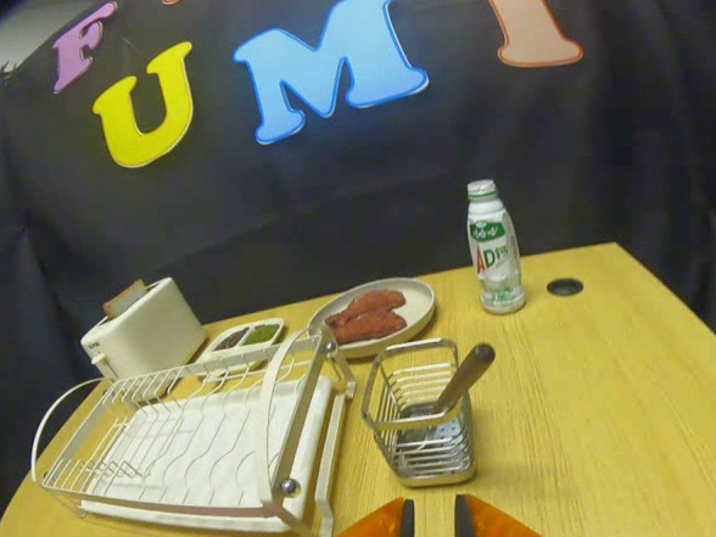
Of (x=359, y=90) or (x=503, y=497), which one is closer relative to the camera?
(x=503, y=497)

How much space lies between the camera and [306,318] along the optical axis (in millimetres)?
707

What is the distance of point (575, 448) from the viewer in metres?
0.24

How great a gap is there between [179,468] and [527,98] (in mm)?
797

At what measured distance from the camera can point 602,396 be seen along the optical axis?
0.28m

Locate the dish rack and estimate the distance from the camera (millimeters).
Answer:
[186, 441], 433 millimeters

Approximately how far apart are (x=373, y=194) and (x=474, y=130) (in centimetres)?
21.7

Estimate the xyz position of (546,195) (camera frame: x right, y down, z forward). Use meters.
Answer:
(0.316, -0.159, 0.633)

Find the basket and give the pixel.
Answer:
(418, 429)

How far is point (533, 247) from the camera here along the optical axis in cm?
66.8

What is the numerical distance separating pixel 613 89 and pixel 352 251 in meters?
0.60

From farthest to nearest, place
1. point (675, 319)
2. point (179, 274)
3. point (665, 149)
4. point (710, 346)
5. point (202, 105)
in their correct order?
point (179, 274), point (202, 105), point (665, 149), point (675, 319), point (710, 346)

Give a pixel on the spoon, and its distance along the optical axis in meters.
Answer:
(460, 380), 0.204 meters

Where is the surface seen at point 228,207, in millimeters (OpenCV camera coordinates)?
(-268, -152, 791)

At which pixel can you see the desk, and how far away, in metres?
(614,429), 0.242 metres

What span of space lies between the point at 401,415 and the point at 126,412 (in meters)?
0.54

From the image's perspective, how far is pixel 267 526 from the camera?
25.0cm

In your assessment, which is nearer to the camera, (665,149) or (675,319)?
(675,319)

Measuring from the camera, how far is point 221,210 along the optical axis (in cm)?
79.5

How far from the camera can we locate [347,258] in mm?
765

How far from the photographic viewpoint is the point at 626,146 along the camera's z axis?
574mm
